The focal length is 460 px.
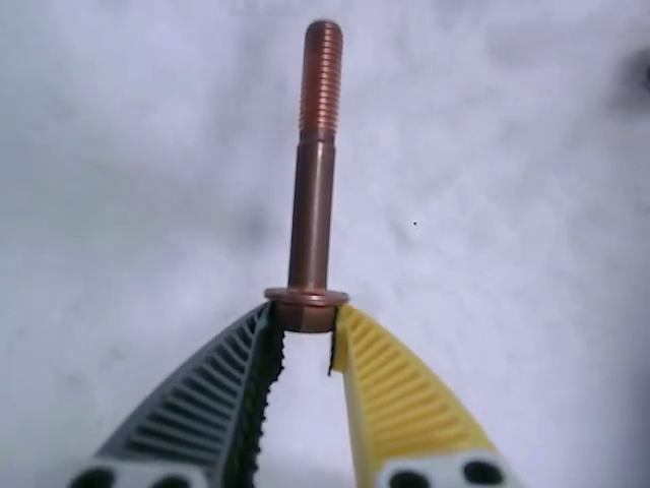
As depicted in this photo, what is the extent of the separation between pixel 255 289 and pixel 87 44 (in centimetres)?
9.4

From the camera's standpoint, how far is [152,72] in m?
0.141

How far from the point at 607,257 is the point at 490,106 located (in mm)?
70

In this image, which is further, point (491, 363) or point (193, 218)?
point (491, 363)

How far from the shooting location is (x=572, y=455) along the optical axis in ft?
0.646

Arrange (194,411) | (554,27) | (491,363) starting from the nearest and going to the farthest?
(194,411) → (554,27) → (491,363)

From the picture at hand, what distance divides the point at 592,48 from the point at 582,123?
22 millimetres

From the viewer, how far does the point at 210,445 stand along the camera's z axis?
8.1cm

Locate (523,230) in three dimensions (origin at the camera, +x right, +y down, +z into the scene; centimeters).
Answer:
(6.8, -0.5, 15.9)

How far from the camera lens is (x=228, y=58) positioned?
0.139 metres

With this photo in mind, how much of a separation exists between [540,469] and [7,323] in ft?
0.747

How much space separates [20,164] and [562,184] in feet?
0.590

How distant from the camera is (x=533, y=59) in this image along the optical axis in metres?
0.138

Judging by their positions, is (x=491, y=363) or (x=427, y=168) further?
(x=491, y=363)

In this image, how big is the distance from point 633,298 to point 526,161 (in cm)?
6.9

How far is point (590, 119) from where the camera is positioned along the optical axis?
14.4 centimetres

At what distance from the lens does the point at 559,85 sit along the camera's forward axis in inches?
5.54

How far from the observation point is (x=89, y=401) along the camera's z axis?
0.625ft

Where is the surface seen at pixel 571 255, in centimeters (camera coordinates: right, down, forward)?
(8.6, 0.4, 16.2)

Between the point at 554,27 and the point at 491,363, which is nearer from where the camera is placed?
the point at 554,27

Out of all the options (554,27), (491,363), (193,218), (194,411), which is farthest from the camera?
(491,363)

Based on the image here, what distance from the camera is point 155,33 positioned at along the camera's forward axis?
0.136m

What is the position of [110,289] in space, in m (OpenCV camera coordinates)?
(-0.080, 0.016, 0.171)
